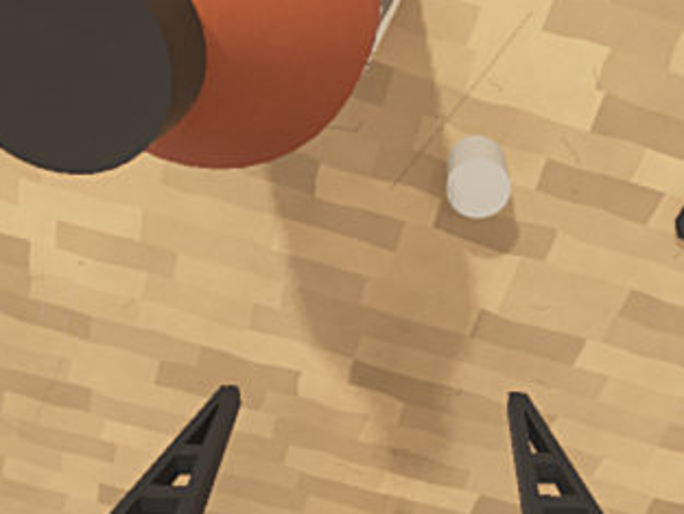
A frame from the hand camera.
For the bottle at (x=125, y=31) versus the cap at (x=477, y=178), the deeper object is the cap.
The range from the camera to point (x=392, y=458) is 34 centimeters.
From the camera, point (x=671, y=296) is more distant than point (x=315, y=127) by 14 centimeters.
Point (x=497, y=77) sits 24 centimeters from the camera.
